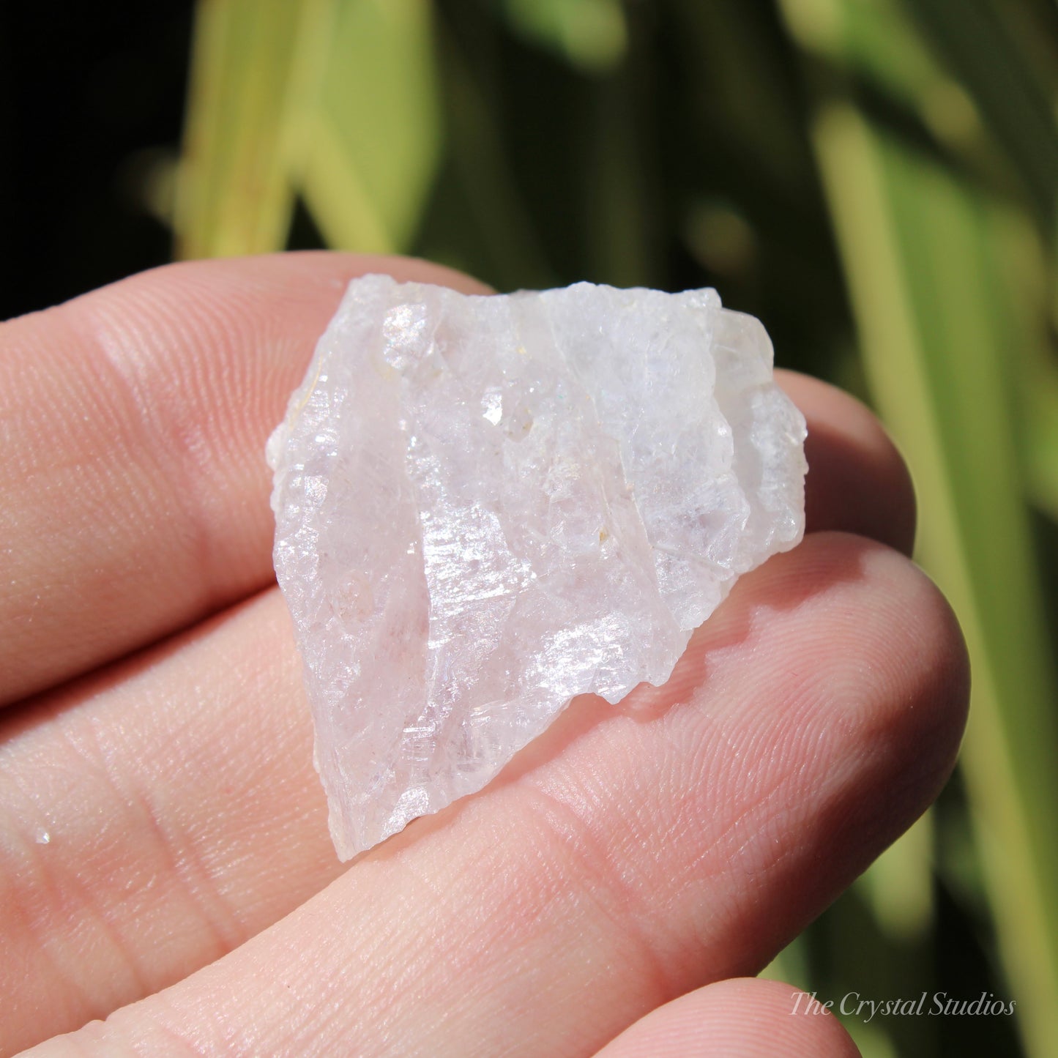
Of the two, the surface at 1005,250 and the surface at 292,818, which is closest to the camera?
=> the surface at 292,818
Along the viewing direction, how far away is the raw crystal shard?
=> ~10.1 cm
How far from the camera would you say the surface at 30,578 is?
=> ~10.5 cm
